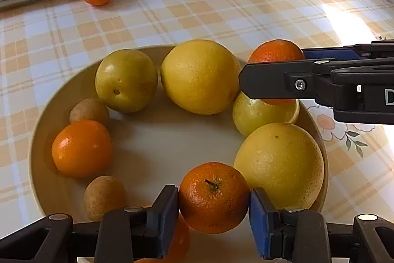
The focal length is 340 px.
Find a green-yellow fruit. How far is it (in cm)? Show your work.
Position in the image: (126, 80)
Edges: (126, 49), (126, 113)
Apparent span = 113 - 49 = 64 px
True span ~ 4.5 cm
Distance = focal length * true span / apparent span = 340 * 4.5 / 64 = 23.9 cm
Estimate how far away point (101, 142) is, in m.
0.20
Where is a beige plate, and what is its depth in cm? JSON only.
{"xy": [168, 147], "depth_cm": 23.4}
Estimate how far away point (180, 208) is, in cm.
14.0
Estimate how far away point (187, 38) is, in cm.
33.7
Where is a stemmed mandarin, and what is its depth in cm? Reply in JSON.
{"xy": [214, 197], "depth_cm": 13.3}
